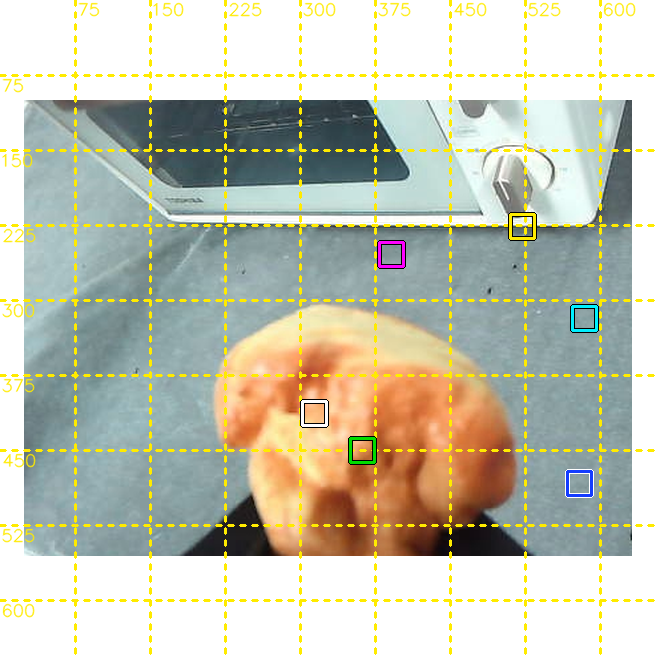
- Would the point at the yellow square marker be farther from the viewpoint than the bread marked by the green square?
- Yes
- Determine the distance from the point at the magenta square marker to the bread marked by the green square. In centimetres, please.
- 36.2 centimetres
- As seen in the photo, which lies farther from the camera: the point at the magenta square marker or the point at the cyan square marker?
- The point at the magenta square marker
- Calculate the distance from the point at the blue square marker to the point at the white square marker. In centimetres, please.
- 26.2 centimetres
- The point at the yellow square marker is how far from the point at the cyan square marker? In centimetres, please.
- 8.1 centimetres
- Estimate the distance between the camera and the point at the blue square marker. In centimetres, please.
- 30.3 centimetres
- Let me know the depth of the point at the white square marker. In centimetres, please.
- 8.6 centimetres
